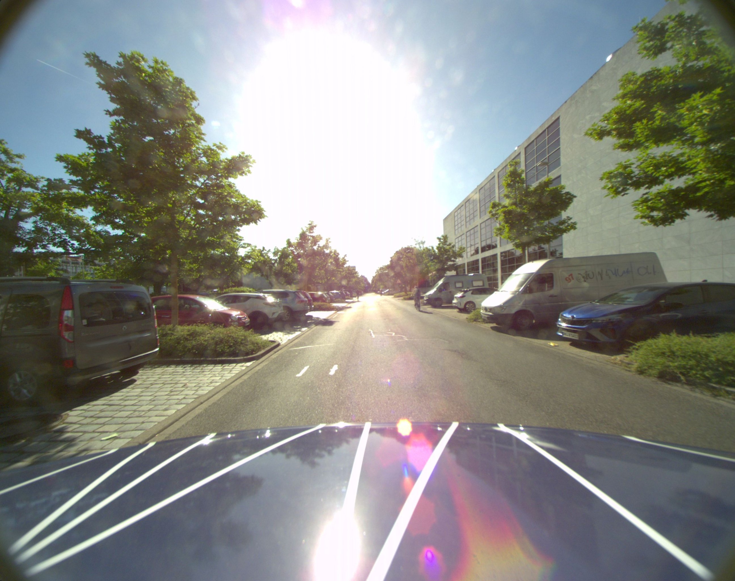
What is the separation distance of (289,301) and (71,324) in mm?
9471

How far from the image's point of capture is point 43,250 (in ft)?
30.6

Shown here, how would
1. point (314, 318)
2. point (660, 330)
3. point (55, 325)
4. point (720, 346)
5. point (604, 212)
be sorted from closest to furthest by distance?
point (55, 325) < point (720, 346) < point (660, 330) < point (314, 318) < point (604, 212)

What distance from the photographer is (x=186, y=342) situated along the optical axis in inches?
255

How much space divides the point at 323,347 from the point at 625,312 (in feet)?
24.2

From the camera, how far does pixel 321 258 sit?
63.9 feet

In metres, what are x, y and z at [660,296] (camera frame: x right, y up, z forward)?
(6.36, -0.06, 5.63)

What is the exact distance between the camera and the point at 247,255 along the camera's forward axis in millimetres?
25764

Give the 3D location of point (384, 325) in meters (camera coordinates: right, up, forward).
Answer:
(0.66, -1.38, 11.12)

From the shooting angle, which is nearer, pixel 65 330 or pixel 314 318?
pixel 65 330

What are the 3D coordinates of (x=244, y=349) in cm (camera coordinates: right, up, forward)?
(-313, -140, 648)

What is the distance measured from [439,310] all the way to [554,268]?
9155 mm

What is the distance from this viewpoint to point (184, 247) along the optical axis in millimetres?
6732

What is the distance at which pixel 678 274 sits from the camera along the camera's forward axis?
13.0 m

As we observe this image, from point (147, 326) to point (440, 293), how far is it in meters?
18.5

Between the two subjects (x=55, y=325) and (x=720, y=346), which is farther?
(x=720, y=346)

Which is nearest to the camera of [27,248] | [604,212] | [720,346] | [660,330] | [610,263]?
[720,346]

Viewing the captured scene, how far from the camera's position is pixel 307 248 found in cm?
2173

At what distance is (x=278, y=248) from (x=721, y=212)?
41906mm

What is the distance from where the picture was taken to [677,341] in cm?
446

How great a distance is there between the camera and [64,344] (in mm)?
3674

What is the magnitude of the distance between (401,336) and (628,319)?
5440mm

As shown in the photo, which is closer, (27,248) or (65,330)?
(65,330)
